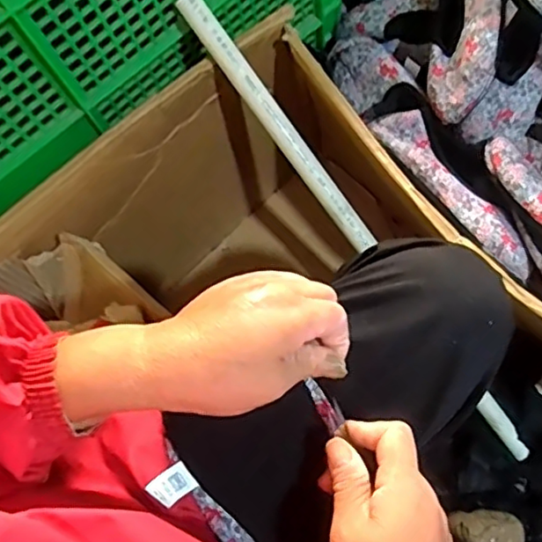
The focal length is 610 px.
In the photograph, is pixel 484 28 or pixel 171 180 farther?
pixel 171 180

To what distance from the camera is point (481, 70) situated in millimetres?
678

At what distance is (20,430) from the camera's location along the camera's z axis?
0.322m

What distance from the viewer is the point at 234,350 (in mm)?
335

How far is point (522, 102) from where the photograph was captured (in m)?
0.714

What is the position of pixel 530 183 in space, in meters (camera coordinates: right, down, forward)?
(0.275, -0.093, 0.636)

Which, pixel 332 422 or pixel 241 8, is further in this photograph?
pixel 241 8

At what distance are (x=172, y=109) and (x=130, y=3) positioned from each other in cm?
10.4

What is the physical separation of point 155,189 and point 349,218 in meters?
0.240

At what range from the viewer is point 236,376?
13.22 inches

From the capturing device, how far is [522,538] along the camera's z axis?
27.98 inches

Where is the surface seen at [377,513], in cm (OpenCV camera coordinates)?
(5.9, 13.3, 32.3)

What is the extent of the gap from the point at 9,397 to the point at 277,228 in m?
0.619

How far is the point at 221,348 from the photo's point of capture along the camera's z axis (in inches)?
13.24

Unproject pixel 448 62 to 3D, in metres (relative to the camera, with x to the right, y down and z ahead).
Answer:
(0.205, -0.238, 0.712)

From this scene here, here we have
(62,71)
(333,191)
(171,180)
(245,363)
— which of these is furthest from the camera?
(171,180)

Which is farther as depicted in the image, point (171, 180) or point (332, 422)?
point (171, 180)

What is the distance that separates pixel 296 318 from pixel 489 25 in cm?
50.8

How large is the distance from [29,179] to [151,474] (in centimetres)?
37.9

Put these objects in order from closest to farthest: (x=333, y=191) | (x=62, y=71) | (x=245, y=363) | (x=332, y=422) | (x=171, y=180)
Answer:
1. (x=245, y=363)
2. (x=332, y=422)
3. (x=62, y=71)
4. (x=333, y=191)
5. (x=171, y=180)

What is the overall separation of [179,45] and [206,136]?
0.104m

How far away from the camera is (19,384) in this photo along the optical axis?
32.9cm

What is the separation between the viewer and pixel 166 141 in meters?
0.703
